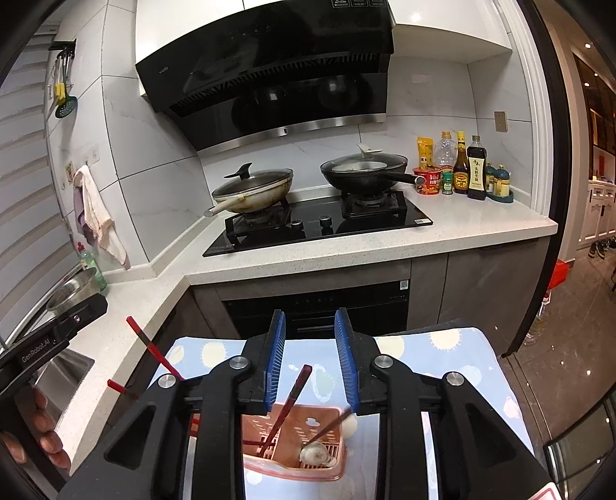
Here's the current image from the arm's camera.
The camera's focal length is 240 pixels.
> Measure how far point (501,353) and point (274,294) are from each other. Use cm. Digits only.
116.8
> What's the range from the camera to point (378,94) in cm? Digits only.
77.0
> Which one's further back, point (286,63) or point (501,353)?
point (501,353)
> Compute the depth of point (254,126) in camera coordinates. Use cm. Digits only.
90.4
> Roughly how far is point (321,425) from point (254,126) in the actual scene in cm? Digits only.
105.2
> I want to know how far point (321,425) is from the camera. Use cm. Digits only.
21.2
